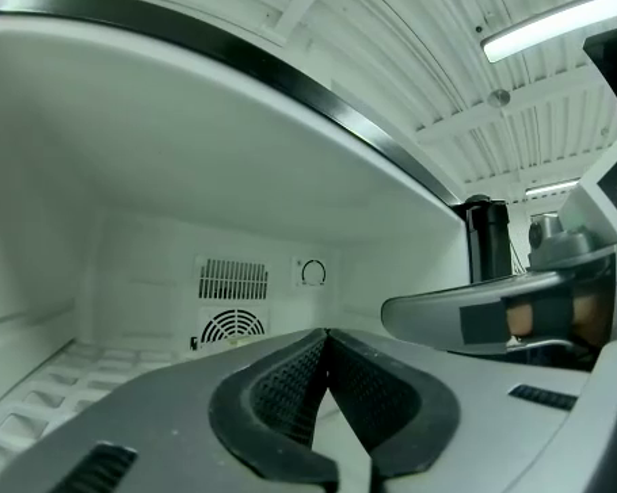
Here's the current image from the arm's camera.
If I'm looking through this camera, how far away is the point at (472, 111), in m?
Approx. 1.90 meters.
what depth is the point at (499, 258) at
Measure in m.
Approx. 0.19 meters.
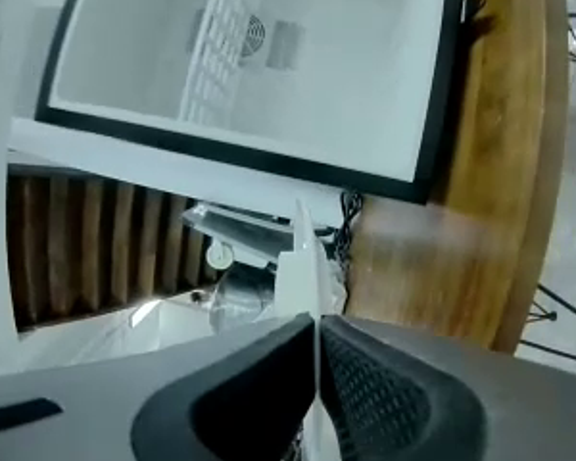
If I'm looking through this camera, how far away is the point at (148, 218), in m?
Approx. 3.06 meters.
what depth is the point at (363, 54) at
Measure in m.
Approx. 0.45 meters.
